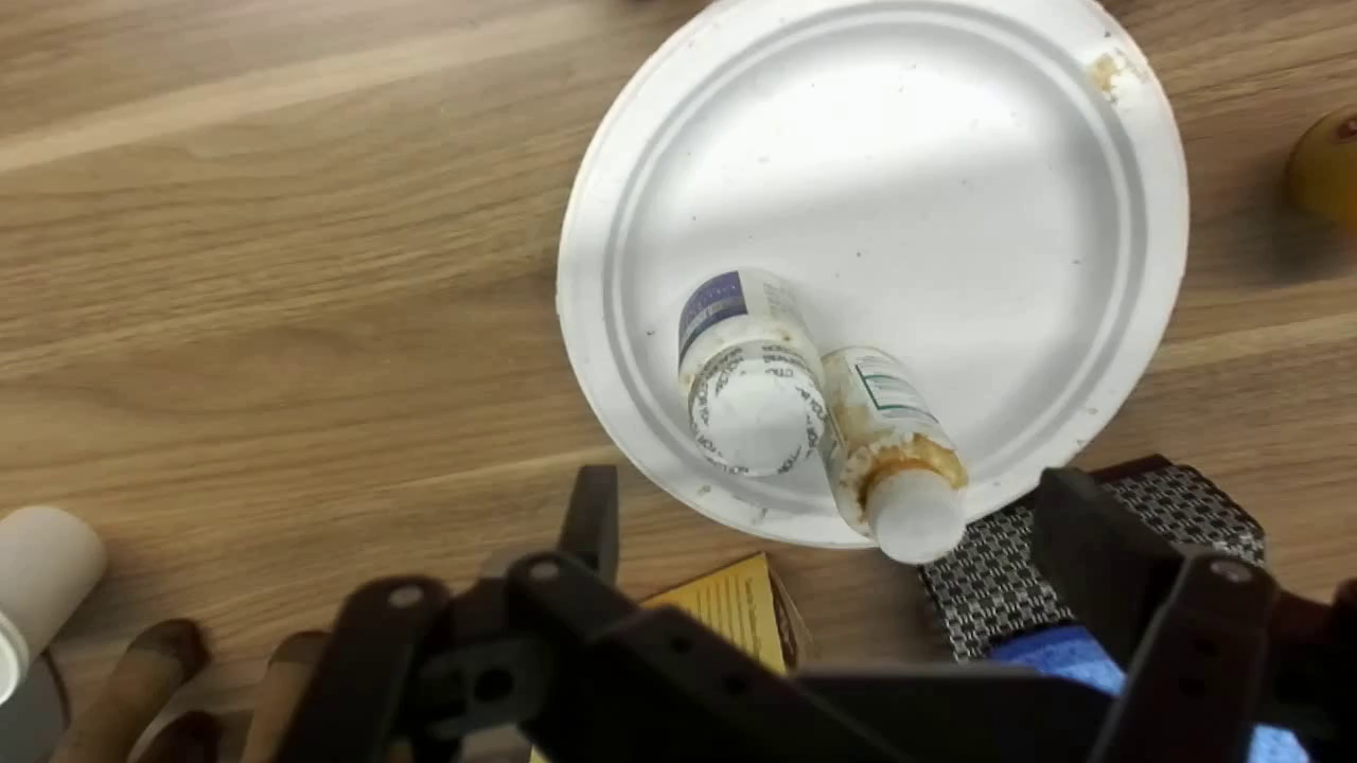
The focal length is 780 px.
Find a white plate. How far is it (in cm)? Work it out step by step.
Position in the image: (912, 152)
Endpoints: (558, 273), (1181, 273)
Apparent size = 1181 - 558 = 623 px
Real size ≈ 21.8 cm
Distance = focal length · real size / apparent size = 780 · 21.8 / 623 = 27.3 cm
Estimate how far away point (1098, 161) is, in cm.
26.5
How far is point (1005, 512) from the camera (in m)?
0.321
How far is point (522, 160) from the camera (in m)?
0.276
